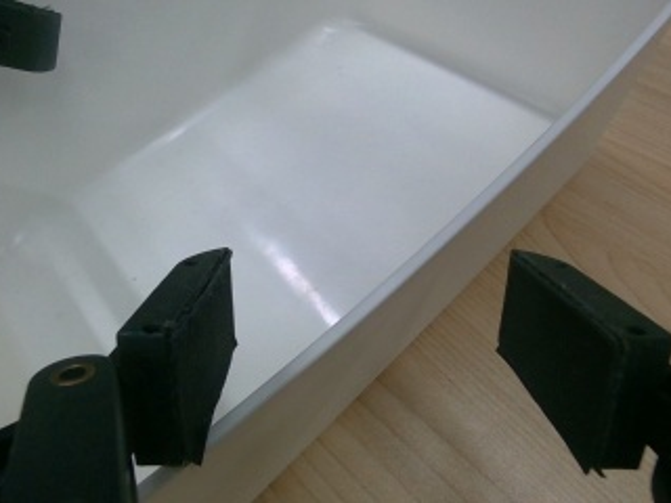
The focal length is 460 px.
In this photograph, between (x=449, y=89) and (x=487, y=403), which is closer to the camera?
(x=487, y=403)

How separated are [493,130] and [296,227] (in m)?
0.112

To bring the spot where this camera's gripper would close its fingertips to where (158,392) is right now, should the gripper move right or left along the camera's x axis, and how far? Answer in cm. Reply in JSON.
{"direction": "left", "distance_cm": 3.3}

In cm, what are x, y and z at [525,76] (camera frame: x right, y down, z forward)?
(9.6, -8.9, 23.2)

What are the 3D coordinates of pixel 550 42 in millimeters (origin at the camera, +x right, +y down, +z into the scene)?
(100, -98, 213)

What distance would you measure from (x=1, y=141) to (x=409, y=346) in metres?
0.210

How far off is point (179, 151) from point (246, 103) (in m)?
0.050

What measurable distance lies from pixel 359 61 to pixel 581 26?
0.401 feet

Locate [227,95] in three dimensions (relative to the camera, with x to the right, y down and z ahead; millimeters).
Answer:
(-66, -95, 276)

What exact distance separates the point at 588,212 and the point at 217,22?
21.5cm

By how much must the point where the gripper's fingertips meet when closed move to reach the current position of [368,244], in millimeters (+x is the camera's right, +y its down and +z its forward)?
(8, -12, 93)

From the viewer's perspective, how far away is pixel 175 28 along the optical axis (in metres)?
0.237

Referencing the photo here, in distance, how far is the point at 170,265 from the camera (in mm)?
213

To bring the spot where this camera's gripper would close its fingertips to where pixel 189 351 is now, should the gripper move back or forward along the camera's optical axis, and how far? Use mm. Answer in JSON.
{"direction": "back", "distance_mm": 42}

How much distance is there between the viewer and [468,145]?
0.229 metres

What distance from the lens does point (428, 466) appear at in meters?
0.154

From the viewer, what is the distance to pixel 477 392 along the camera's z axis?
165 millimetres

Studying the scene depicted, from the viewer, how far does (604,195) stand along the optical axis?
0.204 metres

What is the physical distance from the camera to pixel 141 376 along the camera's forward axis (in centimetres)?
6.5

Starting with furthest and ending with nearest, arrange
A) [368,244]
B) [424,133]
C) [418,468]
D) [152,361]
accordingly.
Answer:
[424,133]
[368,244]
[418,468]
[152,361]

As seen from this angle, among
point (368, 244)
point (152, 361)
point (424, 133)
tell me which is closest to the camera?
point (152, 361)

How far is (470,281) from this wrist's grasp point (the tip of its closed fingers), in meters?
0.085

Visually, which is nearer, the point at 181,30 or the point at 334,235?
the point at 334,235

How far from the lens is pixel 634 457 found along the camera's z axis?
0.235 ft

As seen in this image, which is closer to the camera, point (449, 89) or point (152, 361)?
point (152, 361)

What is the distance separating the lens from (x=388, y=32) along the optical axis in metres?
0.282

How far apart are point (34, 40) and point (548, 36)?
21.9 centimetres
